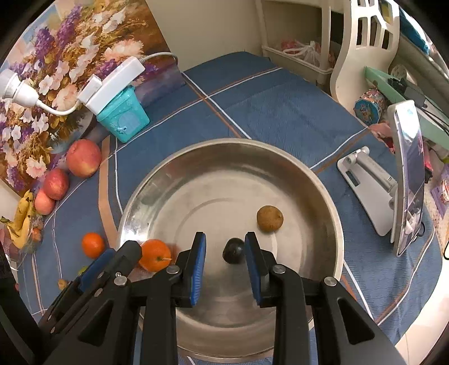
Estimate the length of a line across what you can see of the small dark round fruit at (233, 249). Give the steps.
True span ≈ 2.6 cm
Endpoints: (233, 237), (233, 264)
Span in pixels = 264 − 237 = 27 px
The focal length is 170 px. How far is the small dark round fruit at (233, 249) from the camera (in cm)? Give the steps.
Distance from the camera = focal length × true span ÷ span in pixels = 170 × 2.6 ÷ 27 = 16.4 cm
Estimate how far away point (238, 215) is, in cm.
18.8
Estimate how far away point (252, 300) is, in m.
0.148
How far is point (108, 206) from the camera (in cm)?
22.2
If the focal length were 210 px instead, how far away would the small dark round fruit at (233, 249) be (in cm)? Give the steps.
Distance from the camera = focal length × true span ÷ span in pixels = 210 × 2.6 ÷ 27 = 20.2 cm
